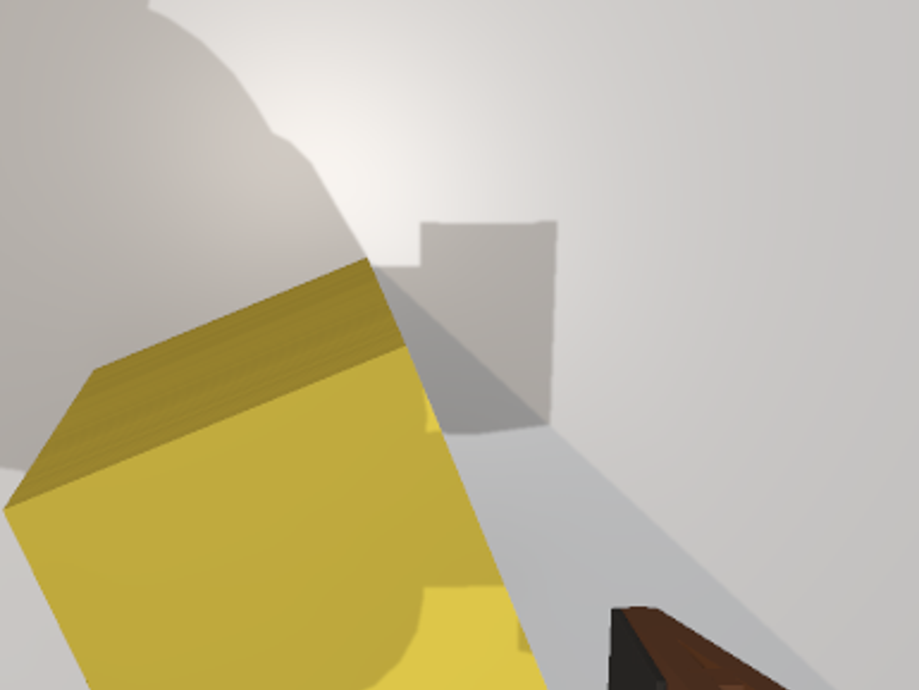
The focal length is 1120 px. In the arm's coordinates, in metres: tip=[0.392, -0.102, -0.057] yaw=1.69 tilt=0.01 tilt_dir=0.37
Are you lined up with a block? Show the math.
Block: at (292, 583)
Where the gripper would land: (210, 616)
Error right in the picture ≈ 0.011 m
Error up in the picture ≈ 0.004 m
Picture right, in the arm's axes = (cos(yaw), sin(yaw)) = (cos(1.69), sin(1.69)) = (-0.119, 0.993)
Picture up, in the arm's axes = (-sin(yaw), cos(yaw)) = (-0.993, -0.119)
Move = error right × picture right + error up × picture up = 0.011 × (-0.119, 0.993) + 0.004 × (-0.993, -0.119) = (-0.005, 0.010) m
Goal = tip + move = (0.392, -0.102) + (-0.005, 0.010) = (0.387, -0.092) m
Distance to move = √((-0.005)² + 0.010²) = 0.011 m
Lined up (within 0.02 m)? 0.011 < 0.02, so yes
